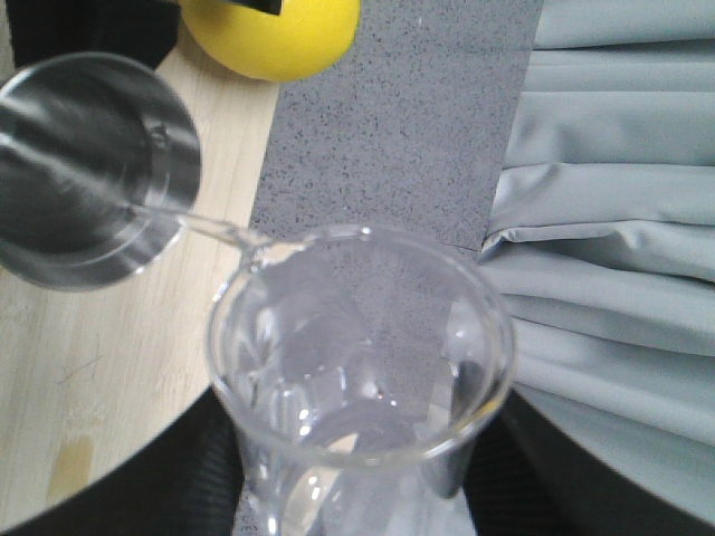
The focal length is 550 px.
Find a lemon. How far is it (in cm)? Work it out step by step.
Location: (284, 47)
Opposite edges: (197, 40), (352, 40)
Span in pixels = 352 − 197 = 155 px
True span ≈ 6.4 cm
Distance = focal length × true span ÷ span in pixels = 550 × 6.4 ÷ 155 = 22.7 cm
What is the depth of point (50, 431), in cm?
23.2
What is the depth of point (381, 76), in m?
0.377
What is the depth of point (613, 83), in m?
0.500
